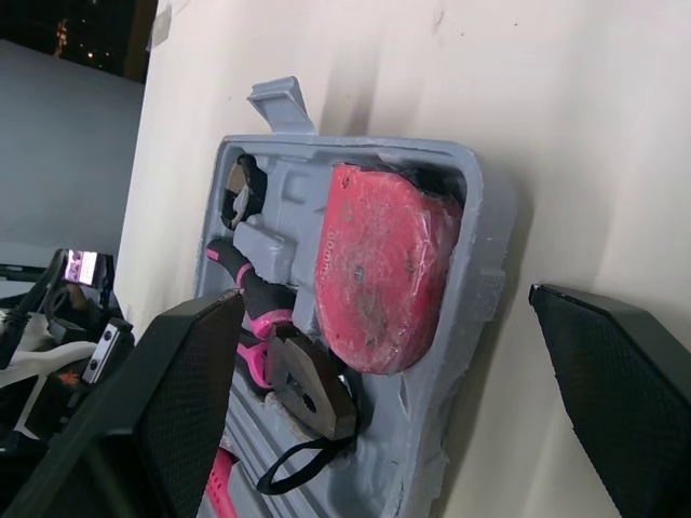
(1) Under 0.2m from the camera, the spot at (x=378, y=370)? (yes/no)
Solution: yes
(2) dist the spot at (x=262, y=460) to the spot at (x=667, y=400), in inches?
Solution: 6.2
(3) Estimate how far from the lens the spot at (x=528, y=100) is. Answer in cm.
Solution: 11.1
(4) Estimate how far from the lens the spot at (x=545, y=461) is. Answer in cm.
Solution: 9.8
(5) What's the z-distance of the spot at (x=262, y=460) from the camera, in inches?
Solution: 7.1
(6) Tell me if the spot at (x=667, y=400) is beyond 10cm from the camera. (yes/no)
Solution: no
